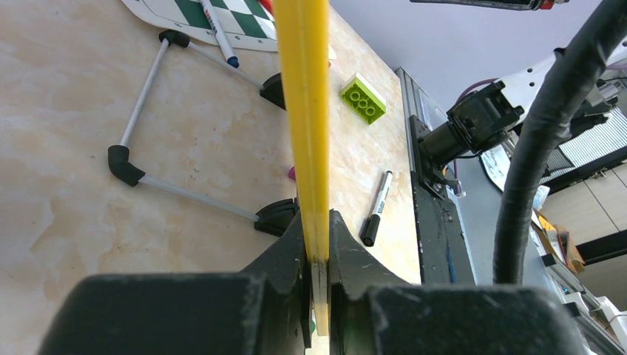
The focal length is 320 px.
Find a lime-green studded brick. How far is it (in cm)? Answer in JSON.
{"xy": [360, 96], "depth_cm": 46.1}
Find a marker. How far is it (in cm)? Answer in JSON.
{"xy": [218, 26], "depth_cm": 31.6}
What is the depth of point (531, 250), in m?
0.725
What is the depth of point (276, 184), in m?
0.274
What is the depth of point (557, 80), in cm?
6.8
